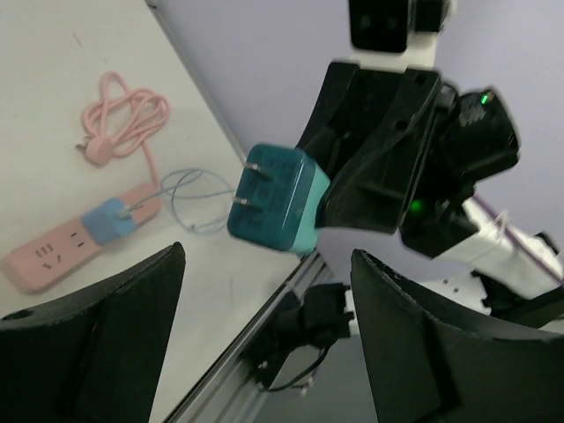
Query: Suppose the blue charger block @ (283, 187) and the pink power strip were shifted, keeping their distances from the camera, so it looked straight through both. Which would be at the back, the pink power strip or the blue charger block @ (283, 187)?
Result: the pink power strip
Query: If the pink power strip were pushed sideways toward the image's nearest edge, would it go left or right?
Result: left
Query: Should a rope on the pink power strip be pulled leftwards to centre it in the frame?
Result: no
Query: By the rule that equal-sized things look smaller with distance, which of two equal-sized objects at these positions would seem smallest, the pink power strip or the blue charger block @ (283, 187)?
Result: the pink power strip
